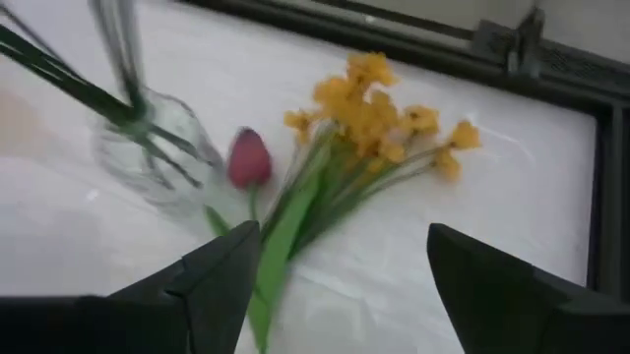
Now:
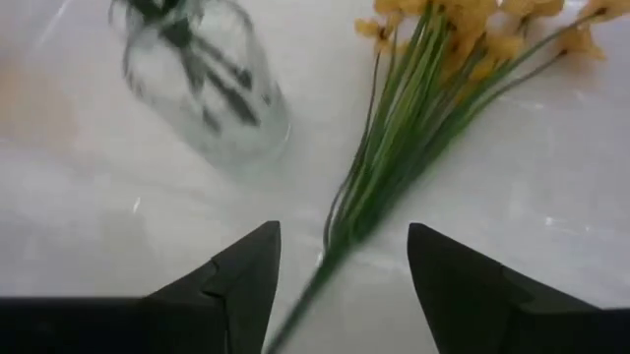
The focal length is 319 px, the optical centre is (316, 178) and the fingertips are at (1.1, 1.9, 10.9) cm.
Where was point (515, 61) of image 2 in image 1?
[399, 164]
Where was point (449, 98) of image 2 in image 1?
[349, 182]
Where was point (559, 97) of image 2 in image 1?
[426, 196]
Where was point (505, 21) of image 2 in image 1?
[398, 134]
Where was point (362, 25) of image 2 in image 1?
[291, 117]
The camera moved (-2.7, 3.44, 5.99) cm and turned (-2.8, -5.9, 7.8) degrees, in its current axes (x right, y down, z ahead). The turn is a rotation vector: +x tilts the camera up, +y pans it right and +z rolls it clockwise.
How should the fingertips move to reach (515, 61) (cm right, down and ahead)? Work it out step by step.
Same point in image 1: (399, 164)
Lens distortion: small
Without the rotation = (399, 164) rotated by (2.8, 5.9, -7.8) degrees = (432, 134)
Parallax in x = 432 - 515 = -83 px
Pixels from centre = 432 - 316 = 116 px
Depth = (focal length * move right - pixels from centre * move ahead) / parallax = (319 * (-2.7) - 116 * 5.99) / (-83) = (-861.3 - 694.84) / (-83) = -1556.14 / (-83) = 18.7 cm
Right of the camera = (x - centre x) * depth / focal length = (515 - 316) * 18.7 / 319 = 11.7 cm
Down from the camera = (y - centre y) * depth / focal length = (61 - 178) * 18.7 / 319 = -6.9 cm
From the fingertips = (right, down, depth) - fingertips = (11.7, -6.9, 18.7) - (1.1, 1.9, 10.9) = (10.6, -8.8, 7.8) cm
Between the fingers? no
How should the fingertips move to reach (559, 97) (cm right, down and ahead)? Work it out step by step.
Same point in image 1: (426, 196)
Lens distortion: small
Without the rotation = (426, 196) rotated by (2.8, 5.9, -7.8) degrees = (465, 163)
Parallax in x = 465 - 559 = -94 px
Pixels from centre = 465 - 316 = 149 px
Depth = (focal length * move right - pixels from centre * move ahead) / parallax = (319 * (-2.7) - 149 * 5.99) / (-94) = (-861.3 - 892.51) / (-94) = -1753.81 / (-94) = 18.7 cm
Right of the camera ≈ 14.4 cm
Down from the camera ≈ -4.8 cm
From the fingertips = (right, down, depth) - fingertips = (14.4, -4.8, 18.7) - (1.1, 1.9, 10.9) = (13.3, -6.7, 7.8) cm
Between the fingers? no
